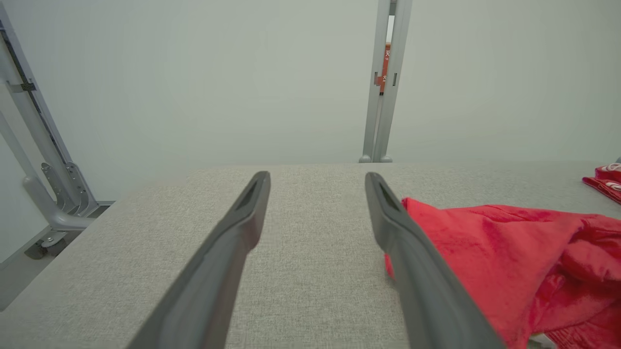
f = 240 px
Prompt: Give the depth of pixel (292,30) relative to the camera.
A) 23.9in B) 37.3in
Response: A

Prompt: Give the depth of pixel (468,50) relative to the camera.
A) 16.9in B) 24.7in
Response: B

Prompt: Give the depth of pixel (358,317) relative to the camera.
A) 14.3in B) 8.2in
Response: B

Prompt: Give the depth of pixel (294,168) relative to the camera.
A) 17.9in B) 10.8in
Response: A

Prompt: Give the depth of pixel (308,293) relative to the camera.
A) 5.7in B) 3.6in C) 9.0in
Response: C

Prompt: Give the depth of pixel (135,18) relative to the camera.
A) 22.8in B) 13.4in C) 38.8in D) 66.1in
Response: A

